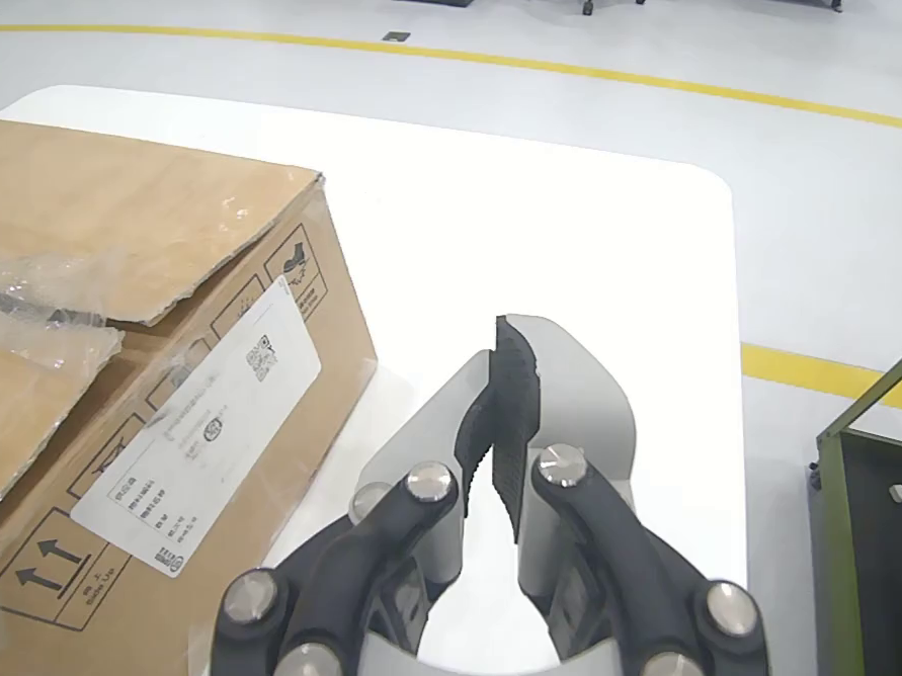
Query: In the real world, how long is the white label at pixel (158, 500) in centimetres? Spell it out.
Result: thirteen centimetres
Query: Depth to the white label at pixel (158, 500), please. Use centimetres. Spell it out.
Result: twenty centimetres
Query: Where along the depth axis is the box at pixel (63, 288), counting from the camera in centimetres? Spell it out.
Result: nineteen centimetres
